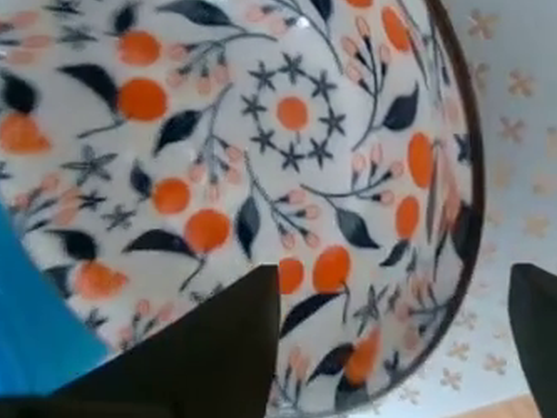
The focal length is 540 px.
estimated 3D distance, the spot at column 415, row 413 to the spot at column 512, row 290: 8.3 cm
nearer item, the spot at column 37, row 151 vs the spot at column 465, row 29: The spot at column 465, row 29
depth of the spot at column 415, row 413: 16.8 cm
the spot at column 512, row 290 camera distance: 10.1 cm
range to the spot at column 62, row 316: 20.4 cm
viewer distance to the spot at column 221, row 336: 7.6 cm
depth of the spot at column 174, row 263: 15.6 cm
